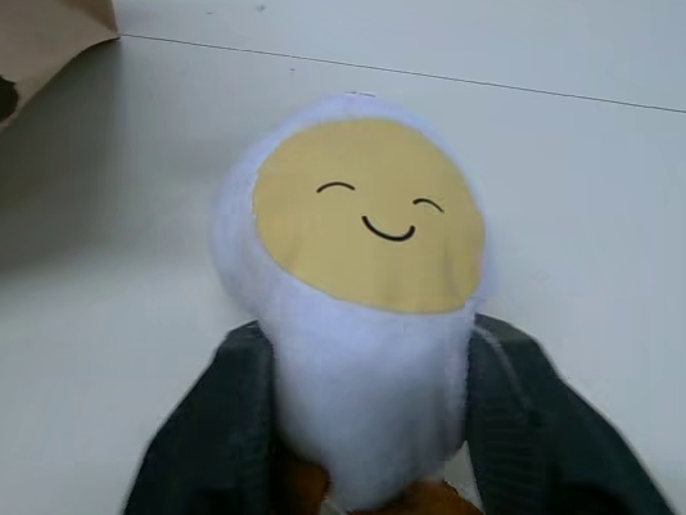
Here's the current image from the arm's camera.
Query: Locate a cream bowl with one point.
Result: I can't spot any cream bowl.
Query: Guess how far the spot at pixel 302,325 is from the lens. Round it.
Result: The scene depth at the spot at pixel 302,325 is 8 centimeters.
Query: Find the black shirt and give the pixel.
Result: I don't see any black shirt in this image.
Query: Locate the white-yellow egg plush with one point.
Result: 353,288
